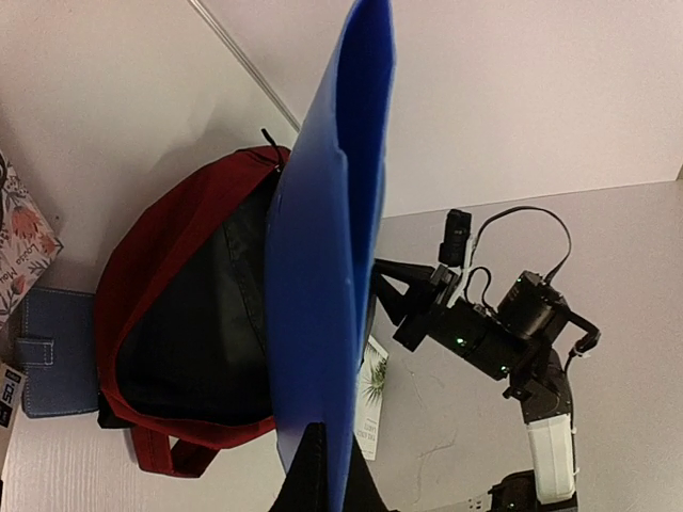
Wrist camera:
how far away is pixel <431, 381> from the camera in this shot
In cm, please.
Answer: About 81.6 centimetres from the camera.
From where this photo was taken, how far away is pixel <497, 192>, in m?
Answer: Close to 0.890 metres.
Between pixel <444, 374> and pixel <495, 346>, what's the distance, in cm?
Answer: Roughly 50.7 centimetres.
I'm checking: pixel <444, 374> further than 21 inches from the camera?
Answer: yes
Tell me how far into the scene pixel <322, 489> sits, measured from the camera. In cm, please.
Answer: Its depth is about 6.3 centimetres.
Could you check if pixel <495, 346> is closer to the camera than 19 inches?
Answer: yes
